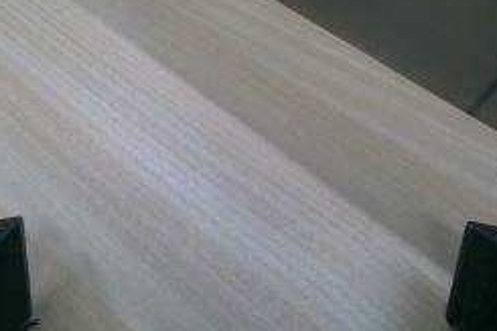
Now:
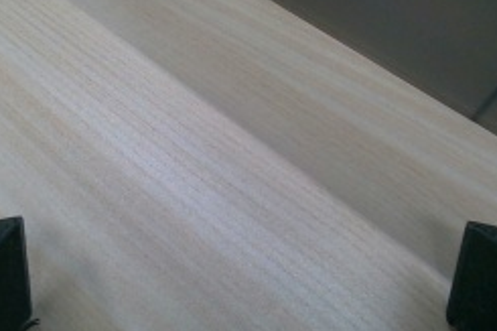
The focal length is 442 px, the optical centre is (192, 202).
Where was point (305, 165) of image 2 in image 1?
[304, 159]
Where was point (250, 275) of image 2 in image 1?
[250, 267]
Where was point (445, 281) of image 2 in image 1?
[443, 274]
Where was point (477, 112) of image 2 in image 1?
[474, 107]
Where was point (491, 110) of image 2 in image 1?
[488, 105]
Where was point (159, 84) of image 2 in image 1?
[159, 79]
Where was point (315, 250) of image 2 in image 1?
[314, 243]
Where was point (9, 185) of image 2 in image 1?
[10, 180]
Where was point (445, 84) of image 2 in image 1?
[442, 78]
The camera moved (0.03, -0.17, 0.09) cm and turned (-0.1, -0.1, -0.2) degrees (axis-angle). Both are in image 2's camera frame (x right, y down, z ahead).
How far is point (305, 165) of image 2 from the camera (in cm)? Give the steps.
Same point in image 1: (304, 159)
Lens distortion: small
Corrected for the turn = (304, 159) rotated by (0.1, 0.1, 0.2) degrees = (305, 159)
Parallax in y = 159 - 165 = -6 px, too small to triangulate
Depth: about 11.5 cm
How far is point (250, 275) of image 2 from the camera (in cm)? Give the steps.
Same point in image 1: (250, 267)
Lens distortion: small
Corrected for the turn = (250, 267) rotated by (0.1, 0.1, 0.2) degrees = (251, 266)
Parallax in y = 266 - 275 = -9 px, too small to triangulate
Depth: about 10.2 cm
